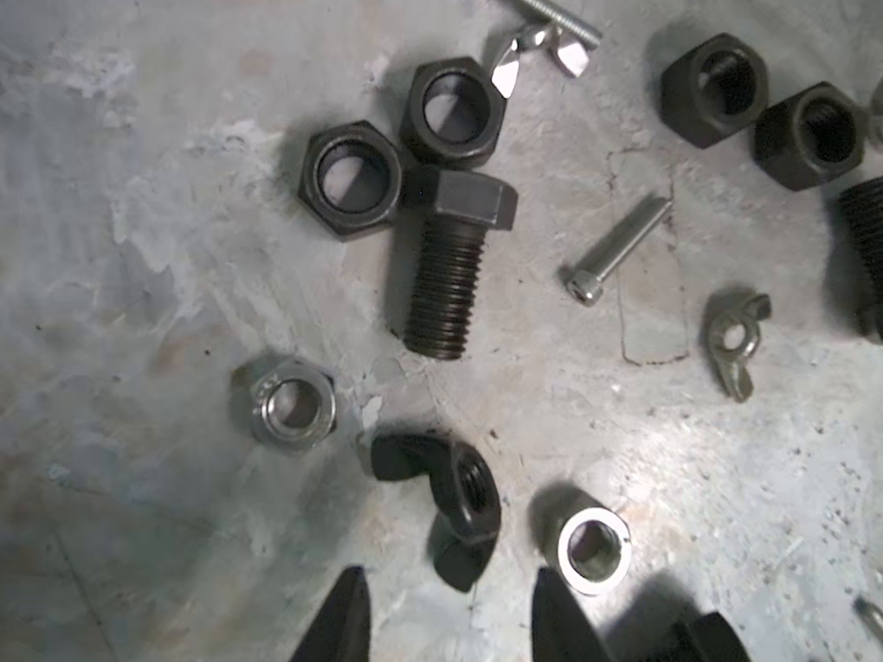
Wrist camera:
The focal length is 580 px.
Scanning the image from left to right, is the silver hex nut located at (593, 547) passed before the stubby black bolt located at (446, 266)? no
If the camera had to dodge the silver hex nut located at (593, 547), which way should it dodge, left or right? left
